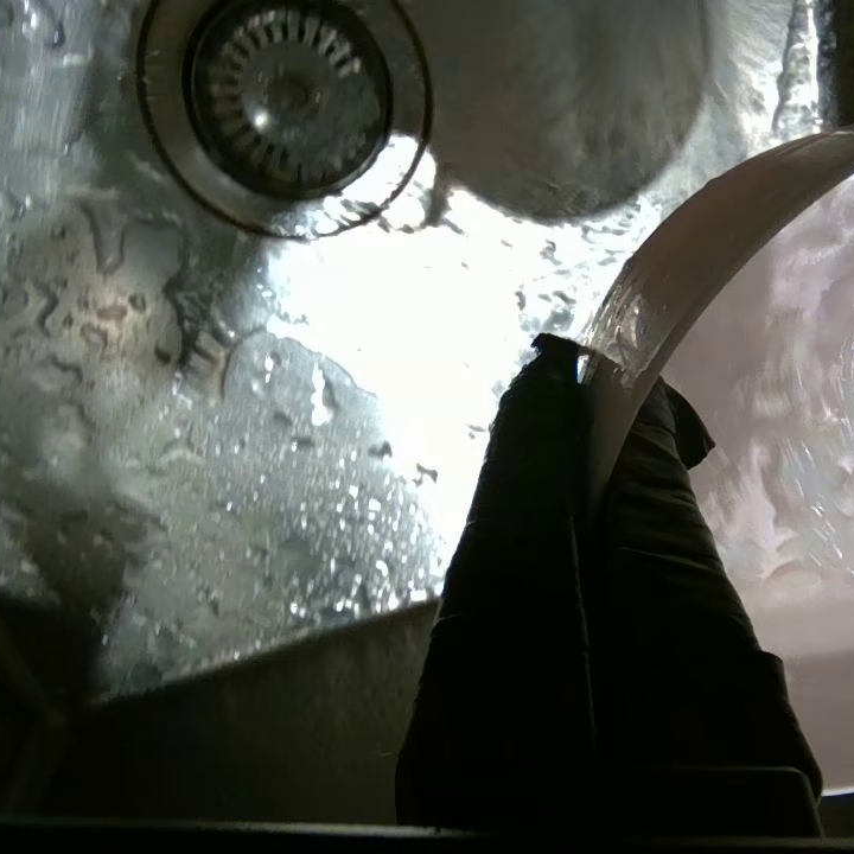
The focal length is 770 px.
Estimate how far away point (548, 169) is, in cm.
35.7
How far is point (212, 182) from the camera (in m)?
0.334
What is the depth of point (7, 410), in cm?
36.0
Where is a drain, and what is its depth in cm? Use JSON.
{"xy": [286, 90], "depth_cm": 32.3}
